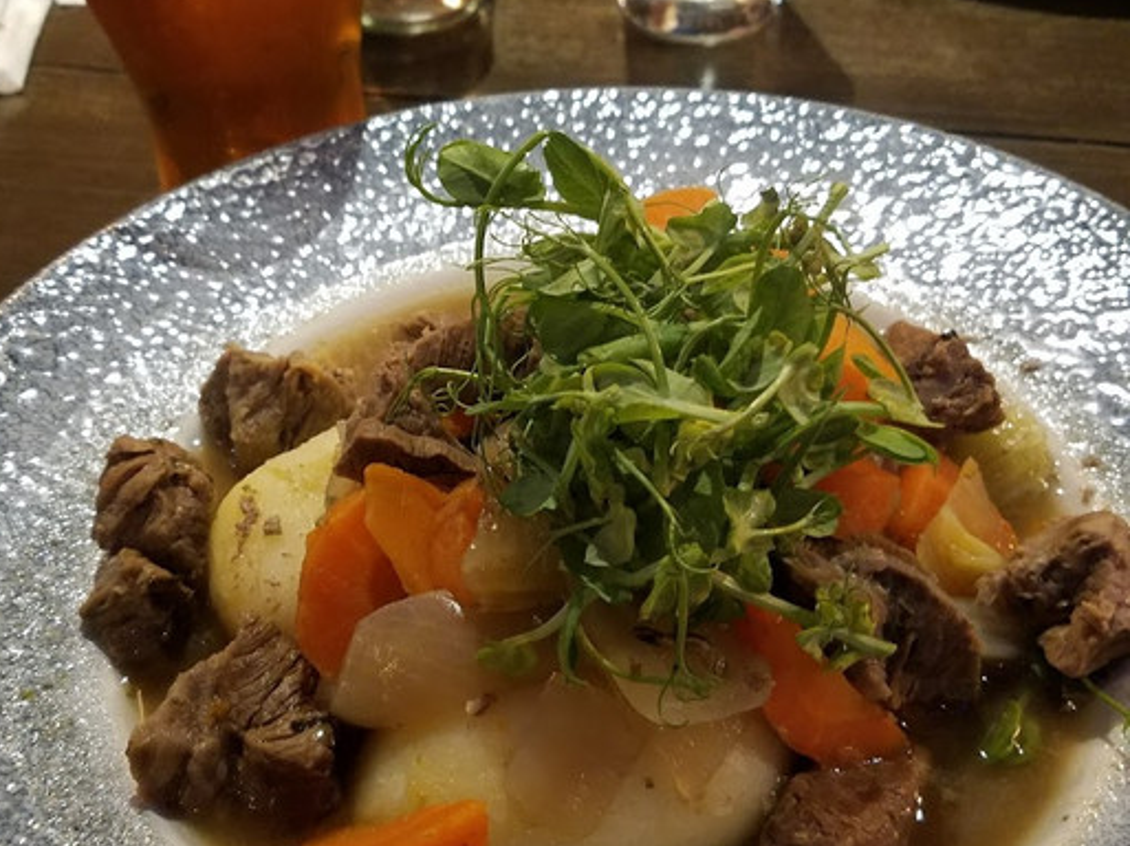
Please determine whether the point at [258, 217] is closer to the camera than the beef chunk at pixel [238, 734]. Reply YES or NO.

NO

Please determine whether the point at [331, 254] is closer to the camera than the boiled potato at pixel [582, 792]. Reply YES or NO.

NO

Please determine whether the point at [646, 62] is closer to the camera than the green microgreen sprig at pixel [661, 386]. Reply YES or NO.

NO

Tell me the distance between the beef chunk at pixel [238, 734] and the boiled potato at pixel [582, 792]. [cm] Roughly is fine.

7 cm

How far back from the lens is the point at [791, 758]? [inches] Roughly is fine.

15 in

